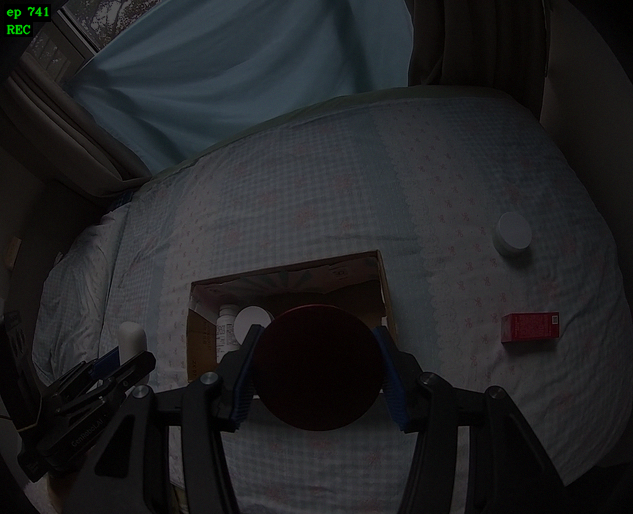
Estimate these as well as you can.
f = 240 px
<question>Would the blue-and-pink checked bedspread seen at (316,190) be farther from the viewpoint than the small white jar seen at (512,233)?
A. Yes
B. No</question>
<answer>A</answer>
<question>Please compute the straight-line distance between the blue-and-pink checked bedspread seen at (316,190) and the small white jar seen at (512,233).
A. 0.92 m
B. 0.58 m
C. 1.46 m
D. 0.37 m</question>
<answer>D</answer>
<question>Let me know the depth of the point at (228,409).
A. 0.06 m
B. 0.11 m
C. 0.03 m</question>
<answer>A</answer>
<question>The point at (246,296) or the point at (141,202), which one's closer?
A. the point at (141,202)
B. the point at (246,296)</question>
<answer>B</answer>
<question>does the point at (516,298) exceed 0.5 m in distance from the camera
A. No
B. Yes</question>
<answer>A</answer>
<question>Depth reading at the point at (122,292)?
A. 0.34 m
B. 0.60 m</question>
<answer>B</answer>
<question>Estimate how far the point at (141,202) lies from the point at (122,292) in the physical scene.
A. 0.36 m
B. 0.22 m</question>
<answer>A</answer>
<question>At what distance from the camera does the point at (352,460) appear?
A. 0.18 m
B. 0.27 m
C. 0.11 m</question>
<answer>B</answer>
